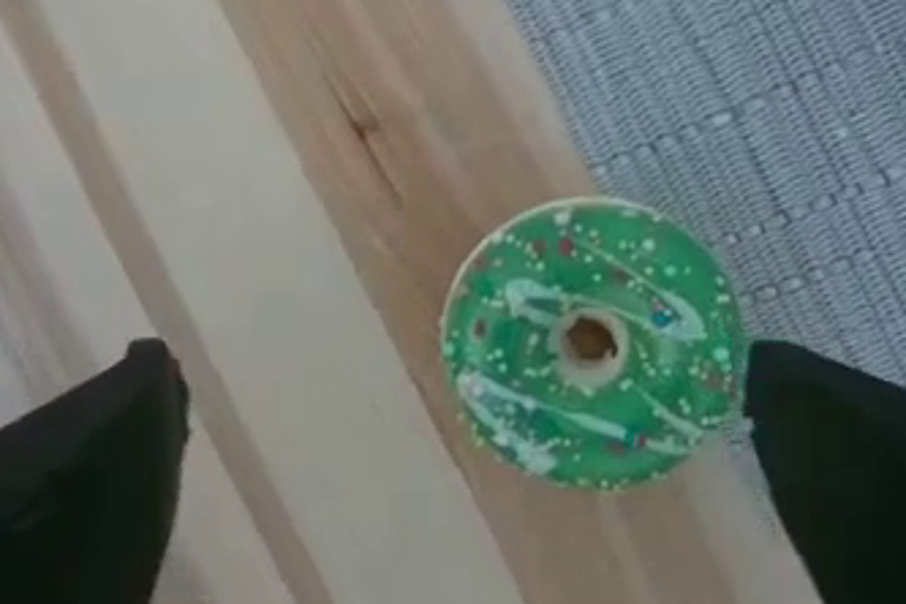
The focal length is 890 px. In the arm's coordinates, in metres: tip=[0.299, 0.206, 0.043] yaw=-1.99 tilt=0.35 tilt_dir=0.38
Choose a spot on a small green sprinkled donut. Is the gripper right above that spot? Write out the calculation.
Small green sprinkled donut: pixel (586, 346)
Spot straight below the gripper: (505, 315)
Offset right in the image ≈ 0.012 m
Offset up in the image ≈ -0.005 m
Image right, in the arm's axes = (cos(yaw), sin(yaw)) = (cos(-1.99), sin(-1.99)) = (-0.407, -0.913)
Image up, in the arm's axes = (-sin(yaw), cos(yaw)) = (0.913, -0.407)
Move = offset right × image right + offset up × image up = 0.012 × (-0.407, -0.913) + (-0.005) × (0.913, -0.407) = (-0.009, -0.009) m
New position = tip + move = (0.299, 0.206) + (-0.009, -0.009) = (0.290, 0.197) m
Distance to move = √((-0.009)² + (-0.009)²) = 0.013 m
Lined up (within 0.02 m)? 0.013 < 0.02, so yes
